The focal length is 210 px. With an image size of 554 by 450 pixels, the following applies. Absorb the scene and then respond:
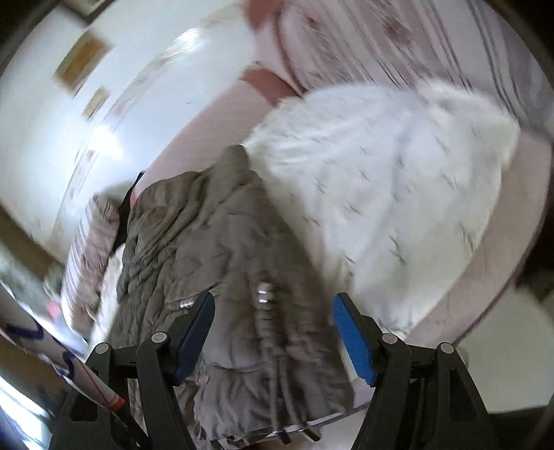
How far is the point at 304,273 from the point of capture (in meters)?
0.162

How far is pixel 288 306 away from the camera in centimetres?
14.5

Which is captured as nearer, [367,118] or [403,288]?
[403,288]

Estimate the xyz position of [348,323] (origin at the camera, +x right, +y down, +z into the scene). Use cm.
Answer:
(3.3, 3.7, 8.6)

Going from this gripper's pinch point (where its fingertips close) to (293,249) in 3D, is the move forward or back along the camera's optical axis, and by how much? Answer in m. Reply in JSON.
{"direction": "forward", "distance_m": 0.055}

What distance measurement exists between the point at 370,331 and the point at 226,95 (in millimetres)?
821

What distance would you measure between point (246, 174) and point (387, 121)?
0.248 meters

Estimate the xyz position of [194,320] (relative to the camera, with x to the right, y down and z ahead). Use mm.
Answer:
(-35, 35, 84)

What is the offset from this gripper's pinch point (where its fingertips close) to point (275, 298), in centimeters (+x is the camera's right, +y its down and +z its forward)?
(0.0, 0.7, 2.3)

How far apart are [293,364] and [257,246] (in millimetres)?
111

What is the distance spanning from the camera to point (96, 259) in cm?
74.2

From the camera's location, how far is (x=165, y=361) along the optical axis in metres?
0.062

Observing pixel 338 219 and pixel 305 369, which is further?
pixel 338 219

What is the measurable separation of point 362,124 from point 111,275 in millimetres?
1081

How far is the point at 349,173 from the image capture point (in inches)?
8.90

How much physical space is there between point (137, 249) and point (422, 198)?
0.504 m

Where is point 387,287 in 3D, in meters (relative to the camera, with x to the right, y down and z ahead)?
(0.076, 0.032, 0.125)

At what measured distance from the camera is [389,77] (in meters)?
0.265

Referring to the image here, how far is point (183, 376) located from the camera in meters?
0.061

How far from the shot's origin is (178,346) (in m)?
0.068

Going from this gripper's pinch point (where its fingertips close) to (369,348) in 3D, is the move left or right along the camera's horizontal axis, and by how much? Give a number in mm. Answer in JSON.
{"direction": "right", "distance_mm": 35}

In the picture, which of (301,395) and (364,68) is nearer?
(301,395)

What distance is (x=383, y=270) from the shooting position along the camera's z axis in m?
0.133

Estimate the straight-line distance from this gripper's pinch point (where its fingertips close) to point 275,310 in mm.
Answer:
22

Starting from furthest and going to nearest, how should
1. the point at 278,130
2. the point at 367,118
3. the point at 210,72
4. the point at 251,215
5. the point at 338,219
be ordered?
the point at 210,72 > the point at 278,130 > the point at 367,118 > the point at 251,215 > the point at 338,219

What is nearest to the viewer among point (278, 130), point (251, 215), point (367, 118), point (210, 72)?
point (251, 215)

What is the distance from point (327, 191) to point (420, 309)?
16.3cm
